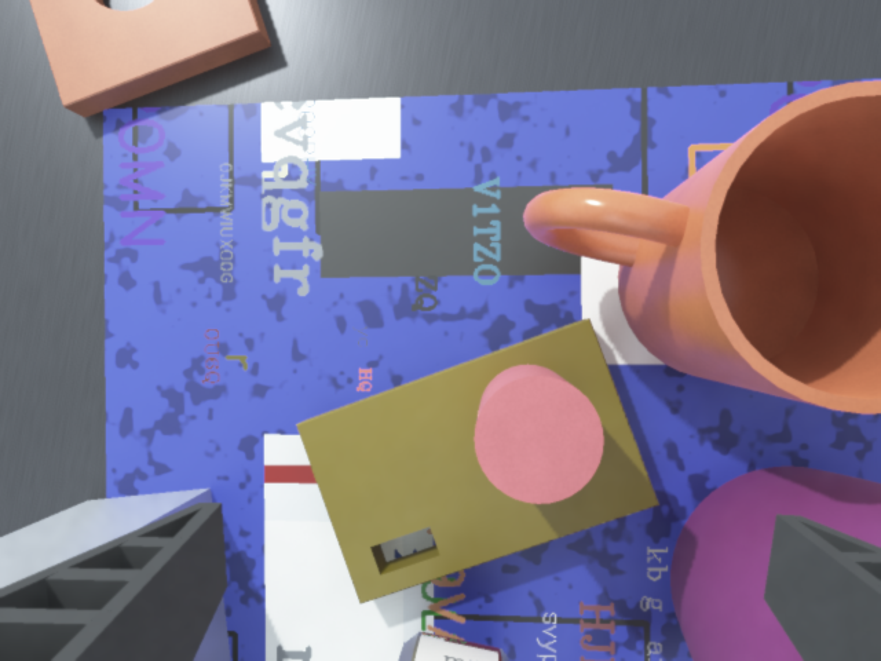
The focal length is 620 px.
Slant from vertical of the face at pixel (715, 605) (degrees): 5
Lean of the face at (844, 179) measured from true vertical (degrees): 0
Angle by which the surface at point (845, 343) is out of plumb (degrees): 0
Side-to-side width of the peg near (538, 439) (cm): 3.3
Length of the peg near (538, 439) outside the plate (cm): 4.9
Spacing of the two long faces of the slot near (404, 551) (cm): 1.0
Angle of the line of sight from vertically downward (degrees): 5
